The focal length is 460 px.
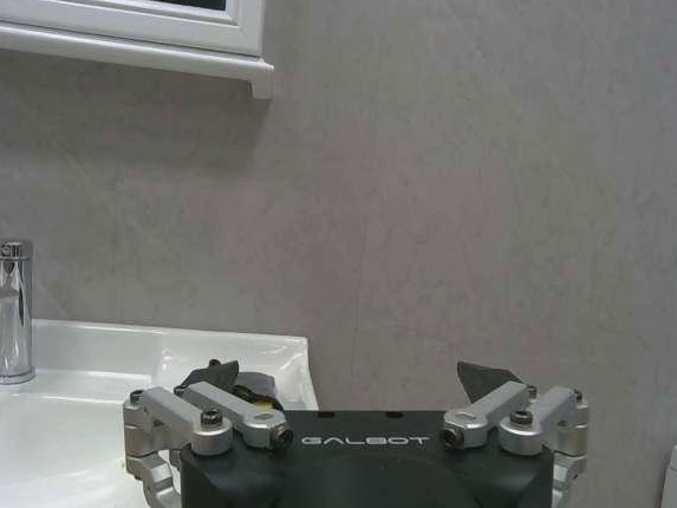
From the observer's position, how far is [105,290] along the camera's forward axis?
0.690 meters

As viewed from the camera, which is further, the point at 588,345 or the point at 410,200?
the point at 588,345

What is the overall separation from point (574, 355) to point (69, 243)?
85.7 cm

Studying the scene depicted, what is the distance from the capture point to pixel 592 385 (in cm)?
82.6

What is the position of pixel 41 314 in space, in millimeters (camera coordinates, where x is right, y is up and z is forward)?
(-448, -92, 677)

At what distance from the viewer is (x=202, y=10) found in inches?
23.14

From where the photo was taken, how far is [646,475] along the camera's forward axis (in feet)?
2.788

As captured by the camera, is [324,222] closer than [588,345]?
Yes

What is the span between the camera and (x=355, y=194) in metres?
0.744

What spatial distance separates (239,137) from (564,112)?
546 mm

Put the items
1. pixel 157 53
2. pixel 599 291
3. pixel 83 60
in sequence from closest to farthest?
pixel 157 53 → pixel 83 60 → pixel 599 291

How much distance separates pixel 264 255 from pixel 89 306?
276mm

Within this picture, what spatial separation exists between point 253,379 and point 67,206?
392 millimetres

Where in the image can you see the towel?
(233, 381)

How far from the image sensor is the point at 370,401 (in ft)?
2.517

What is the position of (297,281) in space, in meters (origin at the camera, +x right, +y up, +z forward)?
(-0.066, -0.045, 0.736)

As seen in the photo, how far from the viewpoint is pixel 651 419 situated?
84.6cm

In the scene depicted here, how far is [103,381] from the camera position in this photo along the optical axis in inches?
25.31
